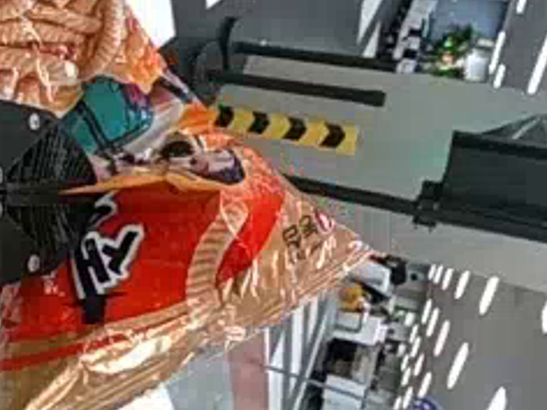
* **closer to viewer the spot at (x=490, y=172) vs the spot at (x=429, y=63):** spot at (x=490, y=172)
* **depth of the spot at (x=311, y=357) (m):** 9.0
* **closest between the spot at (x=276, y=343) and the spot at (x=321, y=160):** spot at (x=321, y=160)
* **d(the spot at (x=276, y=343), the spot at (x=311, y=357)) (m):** 3.5
